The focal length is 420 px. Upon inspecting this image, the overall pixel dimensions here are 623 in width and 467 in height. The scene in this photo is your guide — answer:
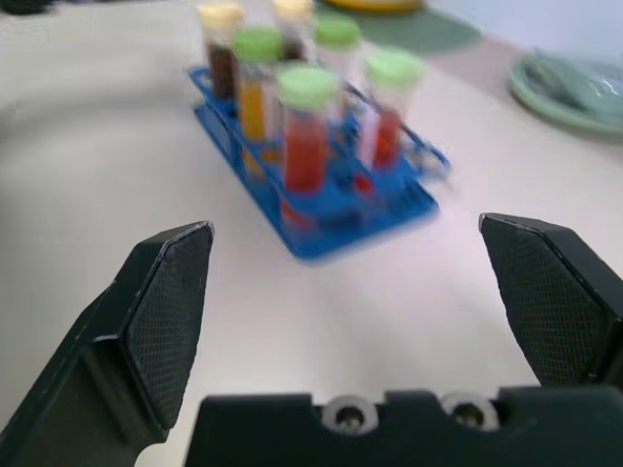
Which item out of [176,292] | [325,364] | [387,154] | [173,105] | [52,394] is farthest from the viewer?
[173,105]

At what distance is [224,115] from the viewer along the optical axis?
335mm

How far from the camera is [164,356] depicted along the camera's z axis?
0.234 feet

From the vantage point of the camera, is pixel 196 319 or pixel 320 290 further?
pixel 320 290

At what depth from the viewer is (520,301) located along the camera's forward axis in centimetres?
8.5

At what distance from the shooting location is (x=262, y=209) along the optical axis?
31.1 centimetres

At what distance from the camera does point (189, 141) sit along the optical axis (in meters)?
0.37

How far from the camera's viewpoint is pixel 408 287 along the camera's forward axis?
26.1 cm

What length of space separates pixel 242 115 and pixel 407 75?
5.00 inches

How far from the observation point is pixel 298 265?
0.27 m

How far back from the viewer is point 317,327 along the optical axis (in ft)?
0.78

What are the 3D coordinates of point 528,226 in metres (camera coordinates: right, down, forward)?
(0.044, -0.001, 0.083)

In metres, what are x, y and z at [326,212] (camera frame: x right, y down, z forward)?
(0.010, -0.013, 0.261)

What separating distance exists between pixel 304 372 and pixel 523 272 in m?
0.15

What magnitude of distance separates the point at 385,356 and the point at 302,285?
66 mm

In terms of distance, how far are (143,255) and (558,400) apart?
0.07m

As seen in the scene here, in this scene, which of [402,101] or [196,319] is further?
[402,101]

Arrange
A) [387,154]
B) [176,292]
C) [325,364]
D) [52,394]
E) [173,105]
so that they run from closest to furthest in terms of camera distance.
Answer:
[52,394], [176,292], [325,364], [387,154], [173,105]

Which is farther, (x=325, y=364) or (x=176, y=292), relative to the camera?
(x=325, y=364)

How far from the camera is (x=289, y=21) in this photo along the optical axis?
1.125ft

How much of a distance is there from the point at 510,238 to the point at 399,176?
0.666 ft

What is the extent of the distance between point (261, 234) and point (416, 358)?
0.13 metres

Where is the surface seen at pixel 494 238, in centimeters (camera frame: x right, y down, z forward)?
(4.3, 0.1, 9.7)
